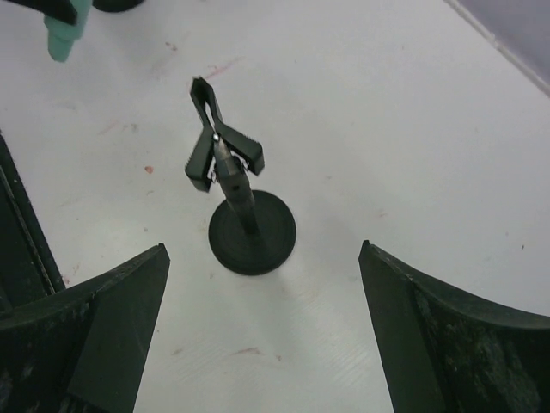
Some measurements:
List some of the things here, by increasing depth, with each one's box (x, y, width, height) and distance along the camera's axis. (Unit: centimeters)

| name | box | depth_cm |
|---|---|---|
| black wine bottle stopper stand | [186, 77, 110, 198] | 41.3 |
| black round base | [209, 190, 87, 85] | 41.5 |

